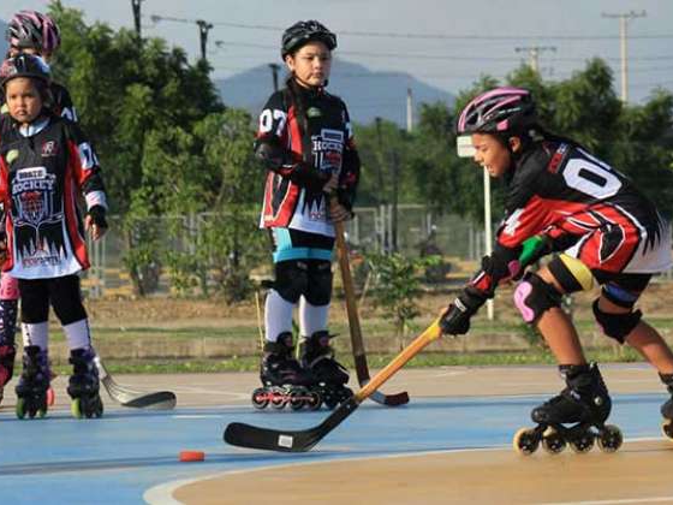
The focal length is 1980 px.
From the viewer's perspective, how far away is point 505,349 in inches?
845

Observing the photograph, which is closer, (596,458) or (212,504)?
(212,504)

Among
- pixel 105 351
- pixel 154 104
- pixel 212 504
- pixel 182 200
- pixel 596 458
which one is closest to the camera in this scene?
pixel 212 504

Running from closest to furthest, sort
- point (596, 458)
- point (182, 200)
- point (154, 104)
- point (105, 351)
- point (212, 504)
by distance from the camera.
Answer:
point (212, 504) → point (596, 458) → point (105, 351) → point (182, 200) → point (154, 104)

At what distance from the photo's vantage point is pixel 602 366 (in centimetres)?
1511

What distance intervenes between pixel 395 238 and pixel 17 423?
119 feet

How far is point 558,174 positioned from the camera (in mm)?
8353

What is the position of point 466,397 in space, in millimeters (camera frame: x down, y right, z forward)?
(864, 778, 11805)

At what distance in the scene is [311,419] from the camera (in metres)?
10.4

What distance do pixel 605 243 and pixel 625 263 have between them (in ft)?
0.44

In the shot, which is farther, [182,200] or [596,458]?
[182,200]

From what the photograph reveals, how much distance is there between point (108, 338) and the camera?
24646 millimetres

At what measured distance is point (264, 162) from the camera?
11020mm

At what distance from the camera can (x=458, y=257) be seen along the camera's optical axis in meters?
50.1

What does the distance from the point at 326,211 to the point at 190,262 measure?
21.8 meters

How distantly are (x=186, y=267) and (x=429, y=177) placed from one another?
17121mm

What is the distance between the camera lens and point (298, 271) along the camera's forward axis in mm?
11186

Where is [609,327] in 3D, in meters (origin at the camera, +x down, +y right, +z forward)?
(0.33, 1.22, 8.82)

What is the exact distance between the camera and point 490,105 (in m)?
8.58

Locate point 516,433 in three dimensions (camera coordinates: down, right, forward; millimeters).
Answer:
(801, 796, 8766)

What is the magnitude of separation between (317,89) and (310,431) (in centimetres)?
322

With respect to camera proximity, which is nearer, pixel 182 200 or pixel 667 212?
pixel 182 200

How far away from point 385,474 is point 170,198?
27.1 metres
